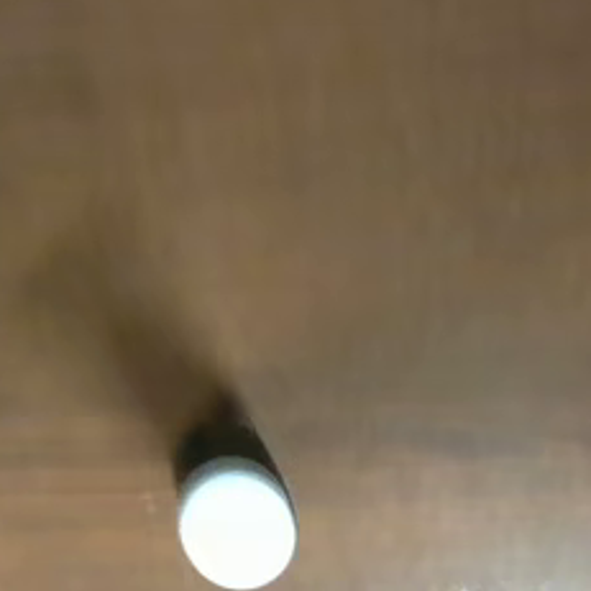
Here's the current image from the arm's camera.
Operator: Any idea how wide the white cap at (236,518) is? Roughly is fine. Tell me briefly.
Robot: I'd say 0.03 meters.
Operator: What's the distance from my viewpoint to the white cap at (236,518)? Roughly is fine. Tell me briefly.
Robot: Estimated at 0.23 meters.
